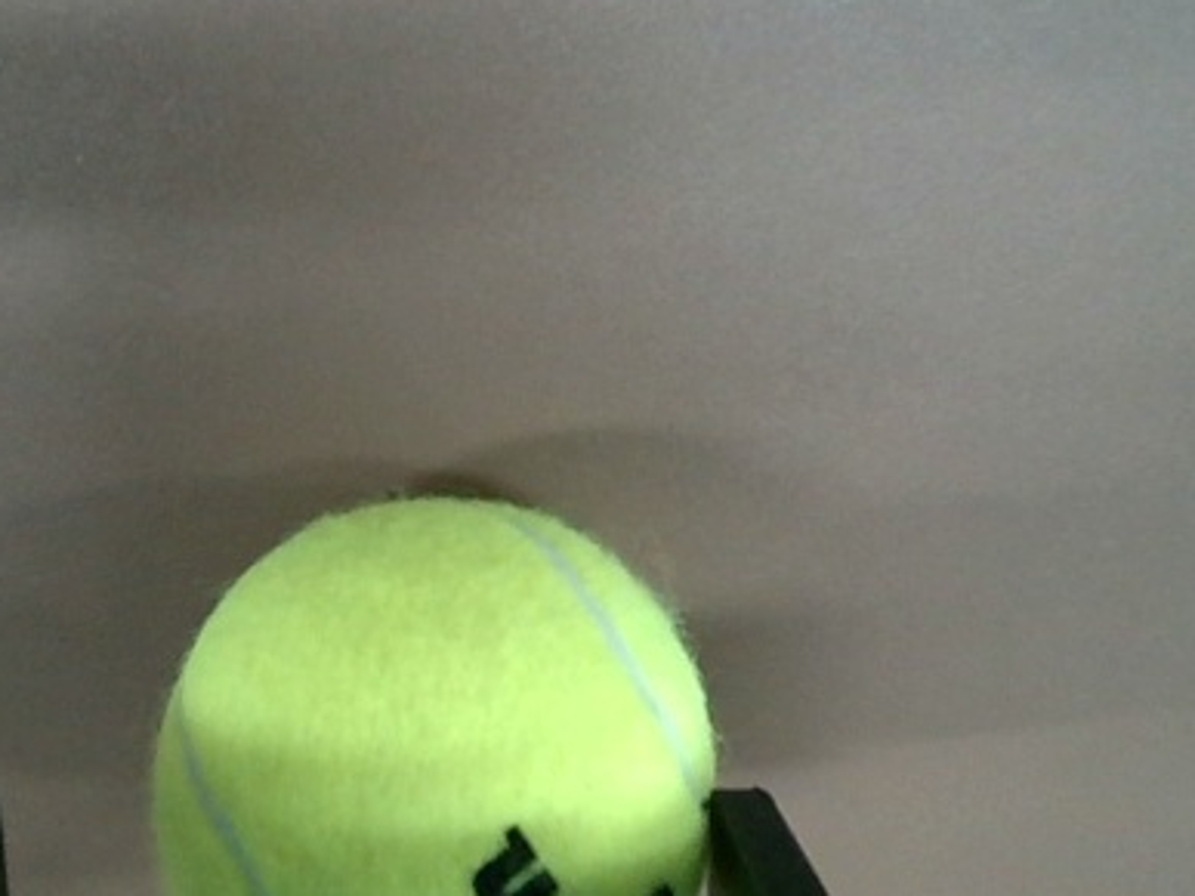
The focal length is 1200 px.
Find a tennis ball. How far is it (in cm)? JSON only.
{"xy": [440, 749], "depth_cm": 12.5}
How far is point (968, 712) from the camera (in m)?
0.180
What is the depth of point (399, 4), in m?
0.140
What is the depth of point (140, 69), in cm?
14.3
